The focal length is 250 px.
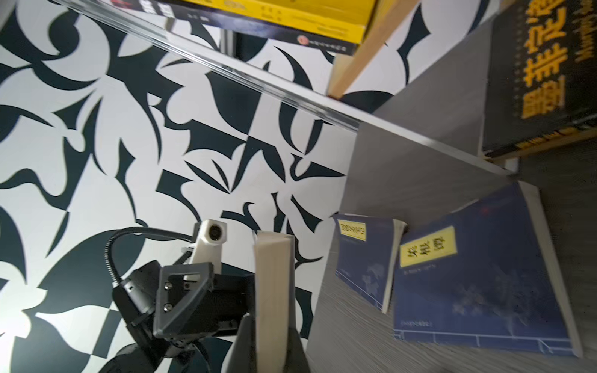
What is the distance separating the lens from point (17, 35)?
1.905 feet

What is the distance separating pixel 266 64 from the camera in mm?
674

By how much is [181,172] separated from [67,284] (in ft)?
1.13

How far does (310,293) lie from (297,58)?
568mm

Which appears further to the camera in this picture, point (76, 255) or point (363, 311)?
point (76, 255)

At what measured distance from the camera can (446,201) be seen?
345 mm

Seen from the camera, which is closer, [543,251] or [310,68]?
[543,251]

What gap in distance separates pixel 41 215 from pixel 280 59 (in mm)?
659

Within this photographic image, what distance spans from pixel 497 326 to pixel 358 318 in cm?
23.8

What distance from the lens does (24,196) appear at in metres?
0.53

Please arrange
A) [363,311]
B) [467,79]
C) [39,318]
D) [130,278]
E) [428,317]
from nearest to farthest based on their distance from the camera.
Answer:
1. [428,317]
2. [130,278]
3. [467,79]
4. [363,311]
5. [39,318]

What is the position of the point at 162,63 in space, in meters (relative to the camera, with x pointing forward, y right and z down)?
(0.669, -0.371, -0.310)

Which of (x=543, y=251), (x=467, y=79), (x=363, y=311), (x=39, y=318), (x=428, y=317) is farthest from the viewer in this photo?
(x=39, y=318)

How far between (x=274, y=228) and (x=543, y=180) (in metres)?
0.54

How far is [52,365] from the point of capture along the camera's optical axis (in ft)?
1.63

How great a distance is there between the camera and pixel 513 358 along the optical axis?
0.22 meters

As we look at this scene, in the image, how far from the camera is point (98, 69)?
2.036 feet

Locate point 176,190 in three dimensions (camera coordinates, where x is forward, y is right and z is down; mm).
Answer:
(627, -315, 11)

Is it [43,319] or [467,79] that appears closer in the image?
[467,79]

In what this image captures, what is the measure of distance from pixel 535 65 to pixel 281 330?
0.965 feet

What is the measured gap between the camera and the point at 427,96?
466 millimetres

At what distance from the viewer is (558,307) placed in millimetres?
197

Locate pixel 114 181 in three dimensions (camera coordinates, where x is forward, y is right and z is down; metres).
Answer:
(0.589, -0.454, -0.011)
